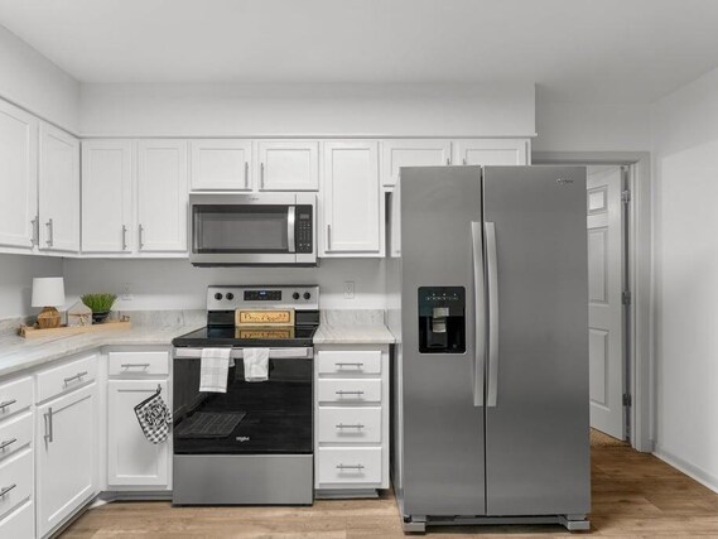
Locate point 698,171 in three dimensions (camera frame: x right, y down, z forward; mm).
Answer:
(2031, -590, 2886)

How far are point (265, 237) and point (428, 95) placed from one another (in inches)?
52.5

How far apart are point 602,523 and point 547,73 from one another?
246 centimetres

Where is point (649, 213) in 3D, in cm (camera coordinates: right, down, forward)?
(199, -38, 331)

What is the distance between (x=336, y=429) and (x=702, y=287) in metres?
2.30

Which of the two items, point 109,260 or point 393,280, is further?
point 109,260

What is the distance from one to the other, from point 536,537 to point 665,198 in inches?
90.0

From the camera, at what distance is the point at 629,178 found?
11.2 feet

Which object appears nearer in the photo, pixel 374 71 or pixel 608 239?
pixel 374 71

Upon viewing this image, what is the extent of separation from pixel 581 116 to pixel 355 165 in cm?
168

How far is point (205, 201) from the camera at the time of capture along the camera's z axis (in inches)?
113

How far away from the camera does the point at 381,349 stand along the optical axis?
100 inches

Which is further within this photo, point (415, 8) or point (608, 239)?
point (608, 239)

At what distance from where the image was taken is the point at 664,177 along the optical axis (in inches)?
126

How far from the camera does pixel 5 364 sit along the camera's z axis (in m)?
1.80

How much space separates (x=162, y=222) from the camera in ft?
9.62

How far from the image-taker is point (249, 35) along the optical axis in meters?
2.35

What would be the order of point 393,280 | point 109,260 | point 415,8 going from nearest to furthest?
point 415,8, point 393,280, point 109,260

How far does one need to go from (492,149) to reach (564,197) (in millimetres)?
821

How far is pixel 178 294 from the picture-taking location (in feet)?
10.6

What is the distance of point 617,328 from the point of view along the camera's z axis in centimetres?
347

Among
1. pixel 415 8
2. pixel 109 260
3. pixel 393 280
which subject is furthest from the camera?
pixel 109 260

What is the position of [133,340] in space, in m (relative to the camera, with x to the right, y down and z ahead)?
(-1.18, 0.37, 2.47)
